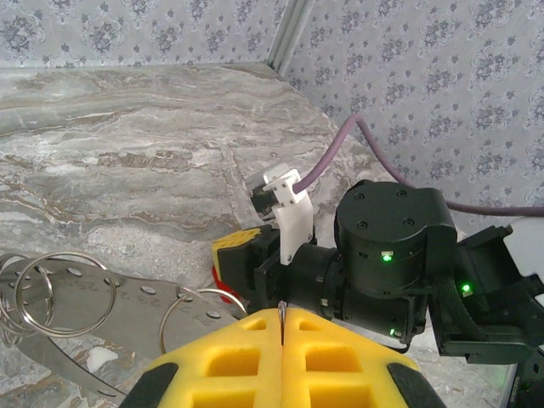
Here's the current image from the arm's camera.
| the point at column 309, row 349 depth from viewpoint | 70 mm |
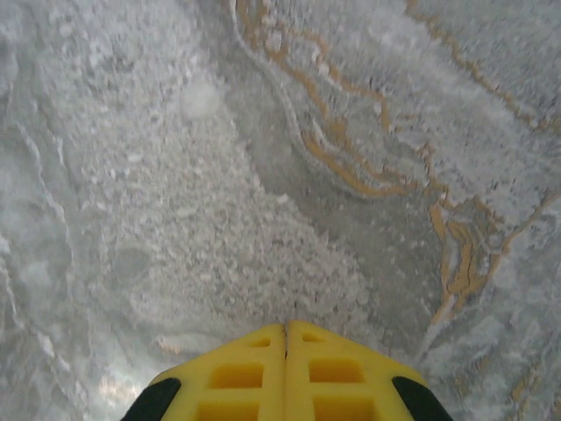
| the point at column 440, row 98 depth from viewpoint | 104 mm |
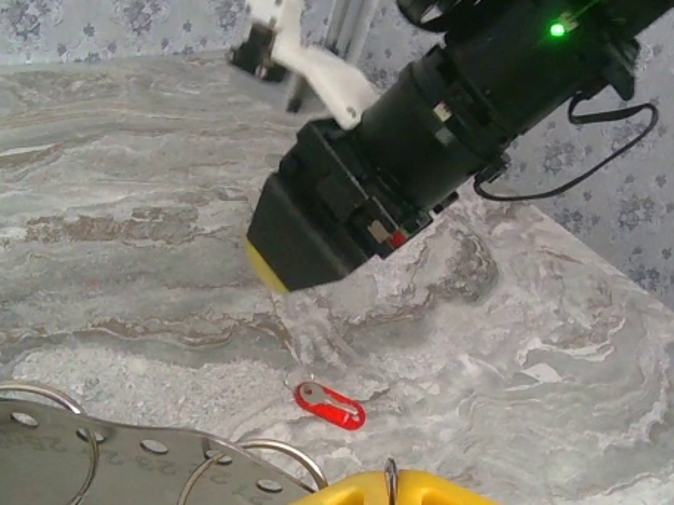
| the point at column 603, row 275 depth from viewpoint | 597 mm |
